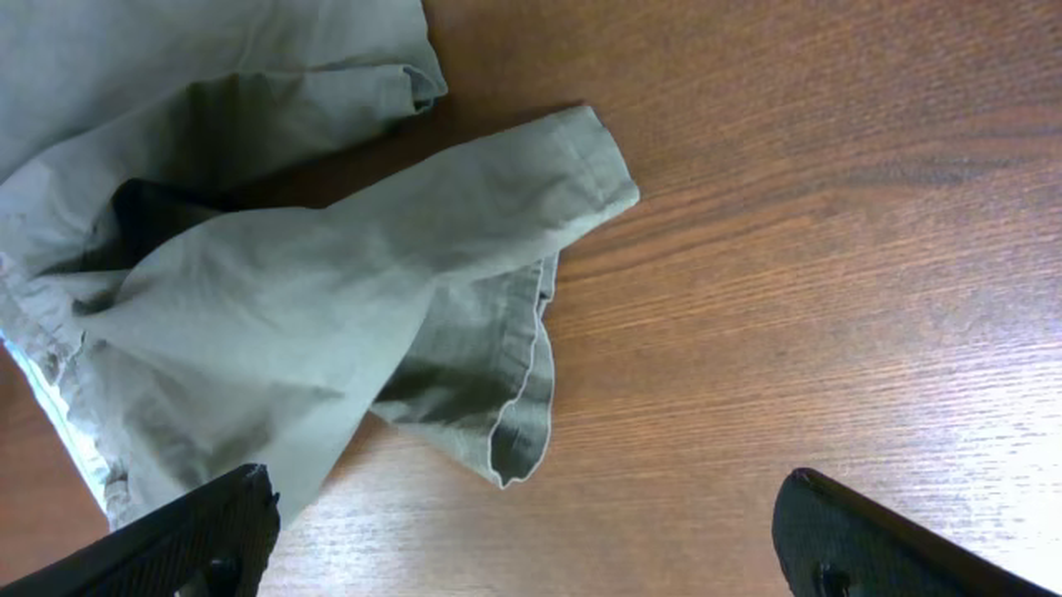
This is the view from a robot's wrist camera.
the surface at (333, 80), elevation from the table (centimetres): 1.5
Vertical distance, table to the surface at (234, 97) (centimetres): 1.8
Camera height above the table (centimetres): 25.1
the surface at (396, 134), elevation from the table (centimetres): 0.0
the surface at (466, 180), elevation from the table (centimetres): 2.8
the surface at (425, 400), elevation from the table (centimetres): 2.0
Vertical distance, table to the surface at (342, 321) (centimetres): 6.2
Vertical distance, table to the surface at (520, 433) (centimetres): 1.5
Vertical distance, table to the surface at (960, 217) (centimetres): 0.0
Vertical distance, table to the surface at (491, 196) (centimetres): 2.6
